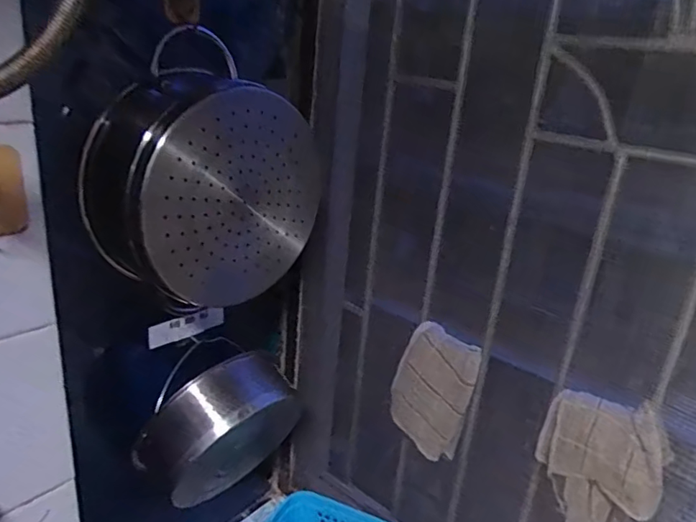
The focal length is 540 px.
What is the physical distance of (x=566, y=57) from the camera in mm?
569

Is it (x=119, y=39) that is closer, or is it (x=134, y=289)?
(x=119, y=39)

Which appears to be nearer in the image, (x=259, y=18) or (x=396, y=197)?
(x=259, y=18)

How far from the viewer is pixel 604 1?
54.0cm

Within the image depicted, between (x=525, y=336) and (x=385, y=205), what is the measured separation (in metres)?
0.268

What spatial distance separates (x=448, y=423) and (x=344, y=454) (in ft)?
0.788

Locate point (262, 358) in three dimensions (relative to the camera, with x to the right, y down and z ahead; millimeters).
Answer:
(-107, 123, 676)

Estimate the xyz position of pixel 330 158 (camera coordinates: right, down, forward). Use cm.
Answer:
(-2.4, -14.0, 73.3)

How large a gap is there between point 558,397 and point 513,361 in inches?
2.94

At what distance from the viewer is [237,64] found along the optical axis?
61.7cm

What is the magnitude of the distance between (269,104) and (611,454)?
0.543 meters

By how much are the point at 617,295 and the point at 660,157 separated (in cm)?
15.7

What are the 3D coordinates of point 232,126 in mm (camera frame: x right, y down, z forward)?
(-112, -130, 522)

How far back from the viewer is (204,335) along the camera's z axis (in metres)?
0.702

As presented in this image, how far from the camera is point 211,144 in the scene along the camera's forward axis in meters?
0.506

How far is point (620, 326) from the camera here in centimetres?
61.5

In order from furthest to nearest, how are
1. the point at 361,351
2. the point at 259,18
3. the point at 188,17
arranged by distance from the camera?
the point at 361,351, the point at 259,18, the point at 188,17

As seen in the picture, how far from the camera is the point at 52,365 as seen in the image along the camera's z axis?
422mm

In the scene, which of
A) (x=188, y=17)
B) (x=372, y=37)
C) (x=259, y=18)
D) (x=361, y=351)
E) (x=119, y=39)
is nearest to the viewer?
(x=119, y=39)

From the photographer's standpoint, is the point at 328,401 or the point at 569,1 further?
the point at 328,401

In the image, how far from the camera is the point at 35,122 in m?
0.375

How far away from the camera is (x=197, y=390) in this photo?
605 mm

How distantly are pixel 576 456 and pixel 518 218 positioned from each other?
29.2 centimetres
